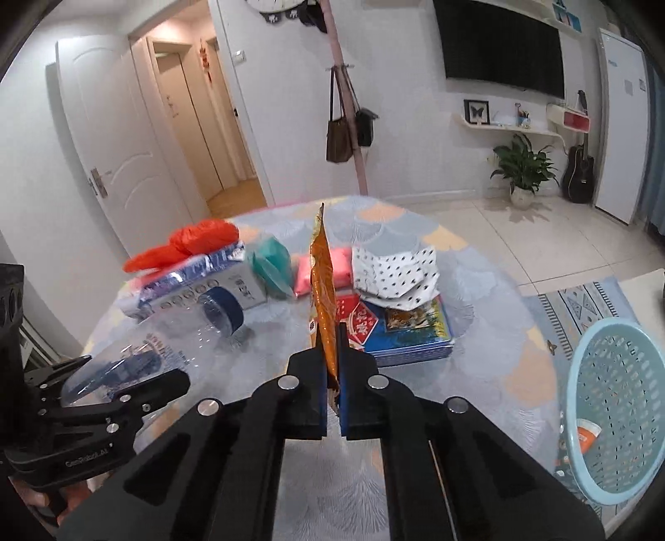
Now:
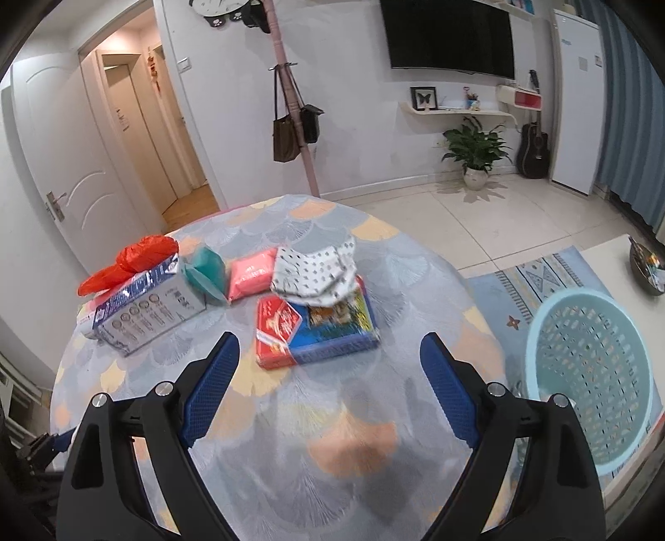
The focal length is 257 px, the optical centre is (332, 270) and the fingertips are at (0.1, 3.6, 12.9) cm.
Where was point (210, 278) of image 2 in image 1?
[279, 269]
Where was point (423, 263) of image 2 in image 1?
[491, 278]
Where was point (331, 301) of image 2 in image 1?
[411, 306]
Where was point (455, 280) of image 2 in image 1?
[518, 298]
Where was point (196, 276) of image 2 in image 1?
[264, 266]
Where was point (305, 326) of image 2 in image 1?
[381, 329]
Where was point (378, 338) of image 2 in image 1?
[452, 348]
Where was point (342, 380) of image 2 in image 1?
[415, 387]
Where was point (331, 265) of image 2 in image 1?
[410, 270]
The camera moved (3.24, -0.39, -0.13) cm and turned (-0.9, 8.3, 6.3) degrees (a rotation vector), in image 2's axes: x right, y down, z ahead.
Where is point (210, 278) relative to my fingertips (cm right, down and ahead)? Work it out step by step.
In image 1: (279, 269)
Lens distortion: too large to triangulate
Depth ≈ 21.8 cm
Right of the camera ≈ -11.2 cm
Down from the camera ≈ 0.7 cm
Offset = (right, down, depth) − fingertips = (-11.2, 0.7, 21.8) − (0.1, 3.6, 12.9) = (-11.3, -2.9, 8.9) cm
Between the fingers? no
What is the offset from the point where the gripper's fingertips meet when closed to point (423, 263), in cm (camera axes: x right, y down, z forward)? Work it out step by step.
In image 1: (491, 278)
Lens distortion: too large to triangulate
Depth ≈ 21.9 cm
Right of the camera ≈ 8.2 cm
Down from the camera ≈ -0.6 cm
Offset = (right, down, depth) − fingertips = (8.2, -0.6, 21.9) − (0.1, 3.6, 12.9) = (8.1, -4.2, 9.0) cm
Between the fingers? no
